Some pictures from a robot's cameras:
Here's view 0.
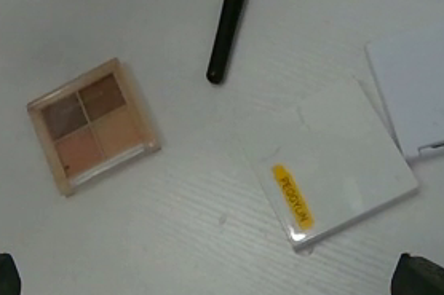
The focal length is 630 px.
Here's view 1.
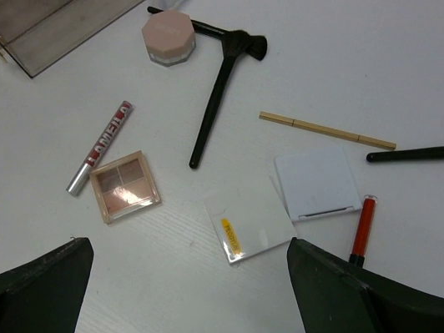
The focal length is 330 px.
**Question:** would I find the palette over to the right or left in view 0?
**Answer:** Left.

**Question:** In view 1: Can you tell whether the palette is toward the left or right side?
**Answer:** Left.

